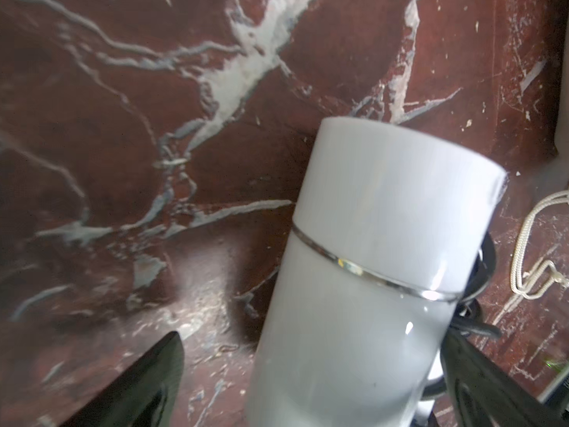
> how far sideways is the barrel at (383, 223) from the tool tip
My estimate is 2.0 centimeters right.
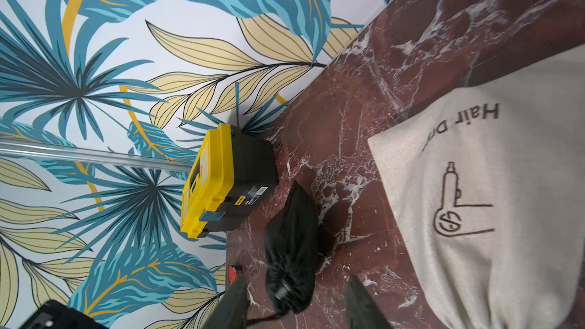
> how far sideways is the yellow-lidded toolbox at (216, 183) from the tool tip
My estimate is 17.9 centimeters left.
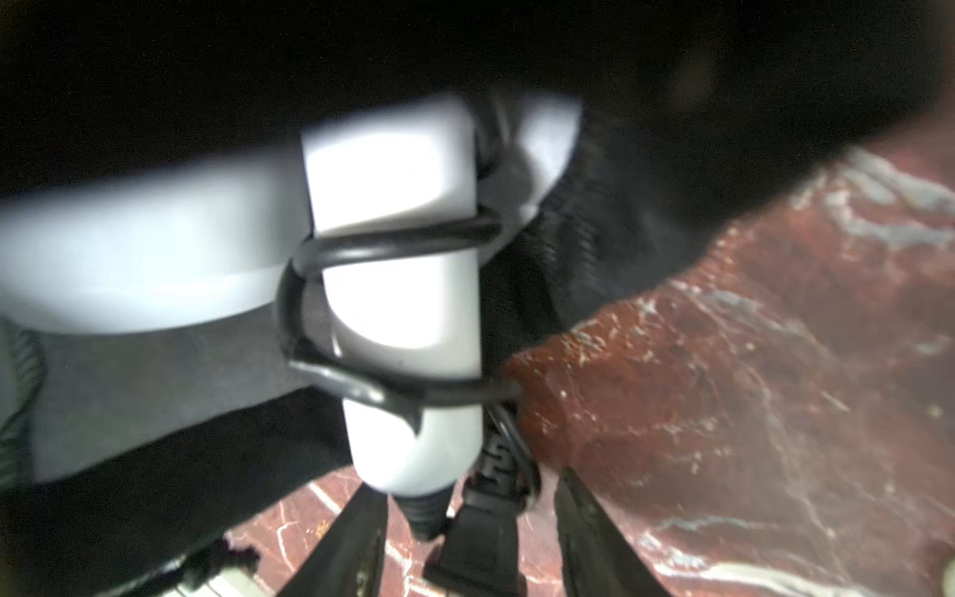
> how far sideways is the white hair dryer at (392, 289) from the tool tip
My estimate is 1.4 centimeters left.
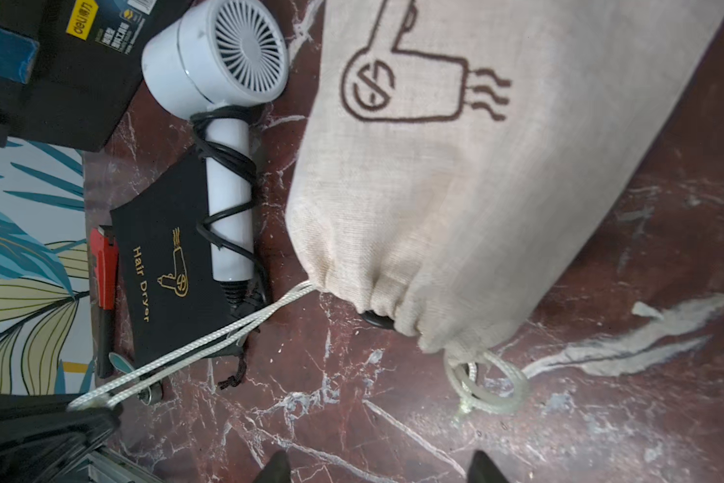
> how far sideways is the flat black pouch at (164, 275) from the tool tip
My estimate is 25.6 centimeters left.
